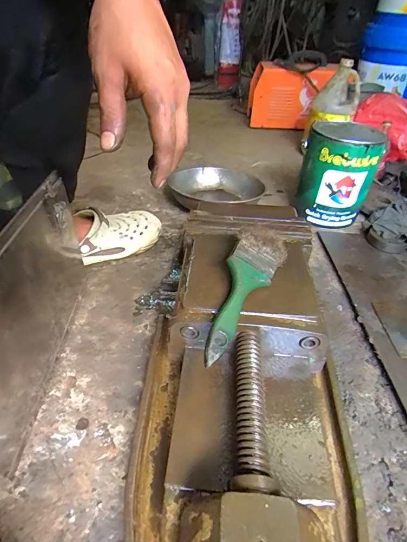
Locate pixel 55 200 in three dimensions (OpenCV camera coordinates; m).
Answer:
(-0.203, -0.097, 0.442)

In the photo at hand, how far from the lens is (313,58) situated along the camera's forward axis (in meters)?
1.748

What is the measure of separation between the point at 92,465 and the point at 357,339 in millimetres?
420

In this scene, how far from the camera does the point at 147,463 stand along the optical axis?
0.346m

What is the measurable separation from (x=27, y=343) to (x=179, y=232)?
450mm

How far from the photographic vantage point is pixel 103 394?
0.434 meters

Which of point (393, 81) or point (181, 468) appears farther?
point (393, 81)

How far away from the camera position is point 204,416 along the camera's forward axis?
0.335 meters

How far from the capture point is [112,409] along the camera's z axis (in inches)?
16.39

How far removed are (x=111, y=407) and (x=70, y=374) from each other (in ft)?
0.272

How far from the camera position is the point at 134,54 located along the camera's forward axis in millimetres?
241

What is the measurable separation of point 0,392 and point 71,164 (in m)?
0.329

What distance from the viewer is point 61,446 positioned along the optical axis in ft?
1.243

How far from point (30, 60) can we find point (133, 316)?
0.368 metres

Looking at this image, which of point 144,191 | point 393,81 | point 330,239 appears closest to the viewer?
point 330,239

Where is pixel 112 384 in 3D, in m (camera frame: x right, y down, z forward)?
(-0.126, 0.156, 0.445)

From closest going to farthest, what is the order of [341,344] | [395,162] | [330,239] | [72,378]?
[72,378], [341,344], [330,239], [395,162]

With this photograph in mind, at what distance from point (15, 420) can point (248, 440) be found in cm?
26.1

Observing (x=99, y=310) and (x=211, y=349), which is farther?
(x=99, y=310)

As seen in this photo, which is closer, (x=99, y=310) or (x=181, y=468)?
(x=181, y=468)

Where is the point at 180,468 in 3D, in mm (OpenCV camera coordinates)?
(-21, 180, 295)

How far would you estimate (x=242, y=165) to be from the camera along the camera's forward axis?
1205 mm

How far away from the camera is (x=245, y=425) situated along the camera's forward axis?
291 mm
